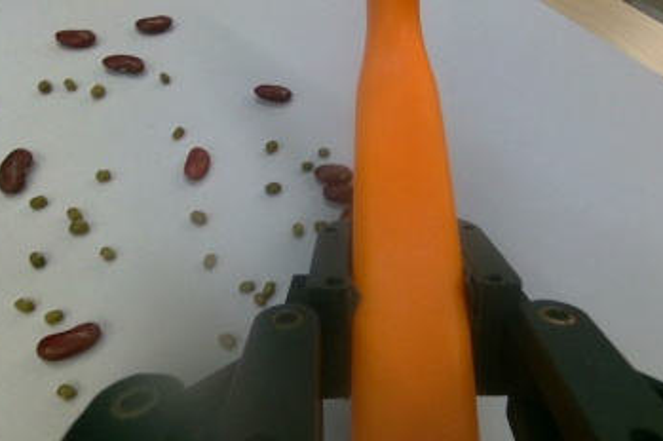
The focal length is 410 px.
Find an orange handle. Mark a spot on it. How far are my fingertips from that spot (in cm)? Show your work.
Where the fingertips would meet: pixel (391, 251), depth ≈ 11.2 cm
Orange handle: pixel (413, 394), depth ≈ 7.0 cm
Ahead = object depth − fingertip depth = 7.0 − 11.2 = -4.2 cm
Right of the fingertips ≈ 0.0 cm
Down from the fingertips ≈ 2.2 cm
Distance = √(ahead² + right² + down²) = √((-4.2)² + 0.0² + 2.2²) = 4.7 cm
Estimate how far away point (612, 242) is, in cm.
17.7
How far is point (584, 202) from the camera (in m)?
0.184
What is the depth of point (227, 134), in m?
0.169
